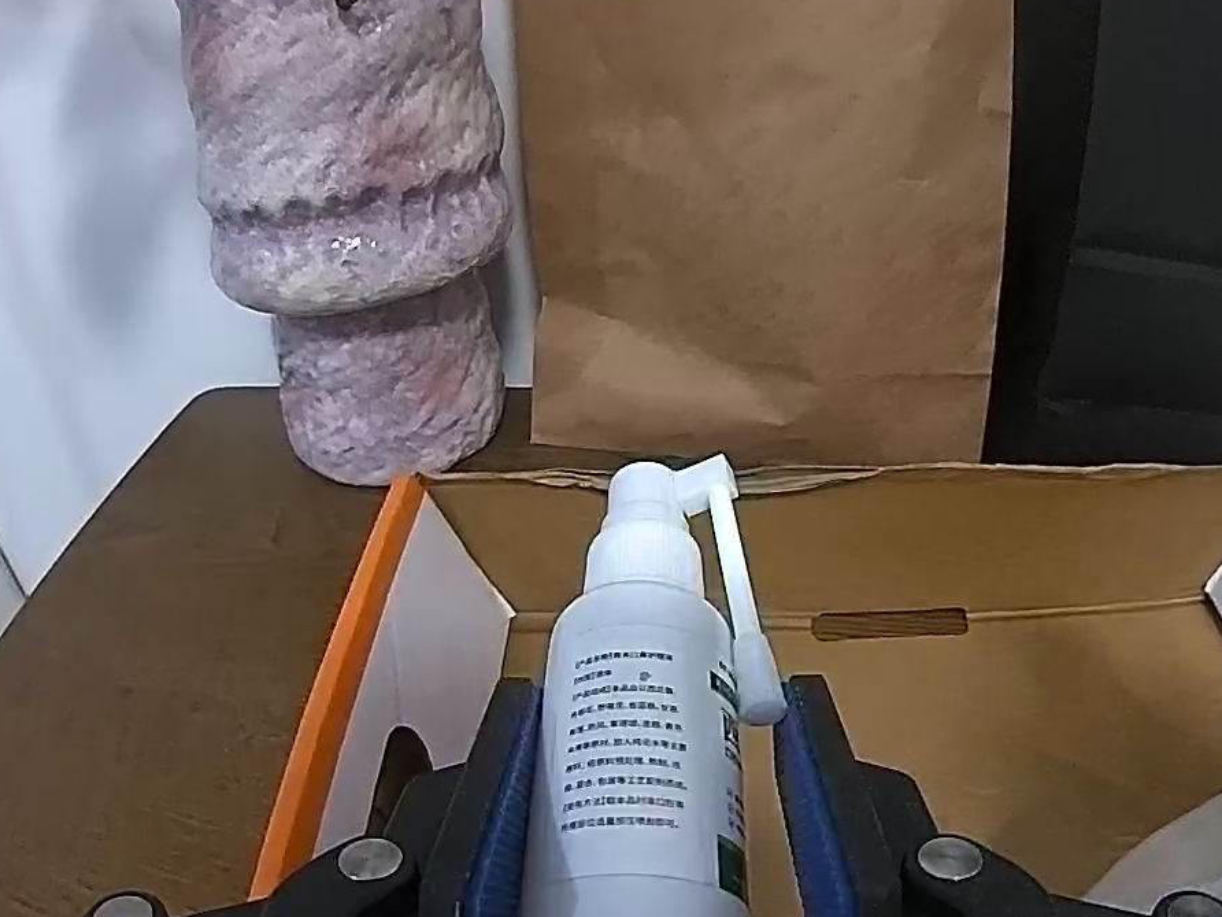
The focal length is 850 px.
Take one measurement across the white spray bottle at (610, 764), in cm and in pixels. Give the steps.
Real size ≈ 2.6 cm
Opposite edges: (538, 751), (742, 788)
Apparent size = √((742 - 538)² + (788 - 751)²) = 207 px
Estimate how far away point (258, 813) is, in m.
0.23
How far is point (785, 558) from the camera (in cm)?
27.9
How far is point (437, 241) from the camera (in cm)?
30.1
